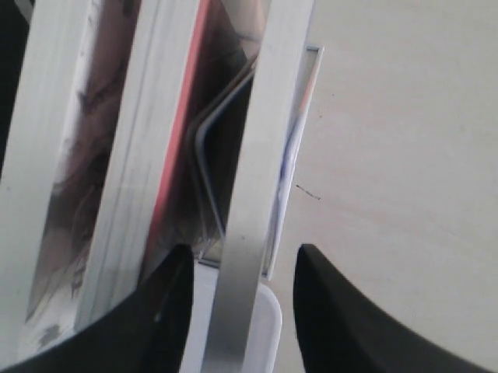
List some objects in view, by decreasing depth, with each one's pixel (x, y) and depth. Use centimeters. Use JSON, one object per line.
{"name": "white plastic container", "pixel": [264, 336], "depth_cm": 30.7}
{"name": "white metal bar", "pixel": [46, 98], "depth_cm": 11.5}
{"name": "white metal bar", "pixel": [166, 29], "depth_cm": 10.8}
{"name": "white metal bar", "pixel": [282, 48], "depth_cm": 10.5}

